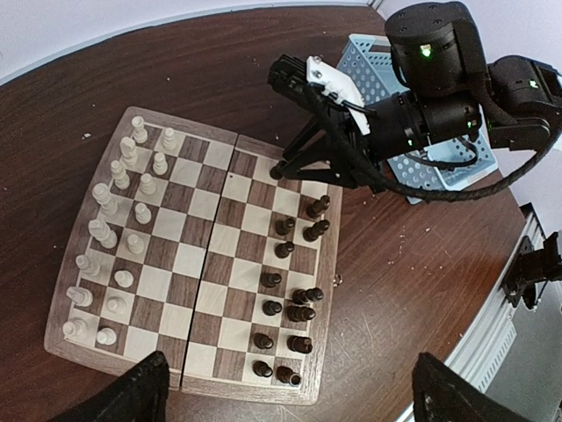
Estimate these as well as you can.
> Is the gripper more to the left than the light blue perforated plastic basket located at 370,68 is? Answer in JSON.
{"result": true}
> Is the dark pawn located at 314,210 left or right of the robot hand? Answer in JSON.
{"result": "right"}
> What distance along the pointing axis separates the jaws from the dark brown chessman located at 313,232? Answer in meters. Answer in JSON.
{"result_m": 0.216}
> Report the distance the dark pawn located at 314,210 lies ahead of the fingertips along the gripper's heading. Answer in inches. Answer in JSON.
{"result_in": 9.4}
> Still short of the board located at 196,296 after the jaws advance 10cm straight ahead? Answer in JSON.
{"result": true}
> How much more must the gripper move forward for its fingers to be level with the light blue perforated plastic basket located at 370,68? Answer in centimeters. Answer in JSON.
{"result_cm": 39.4}
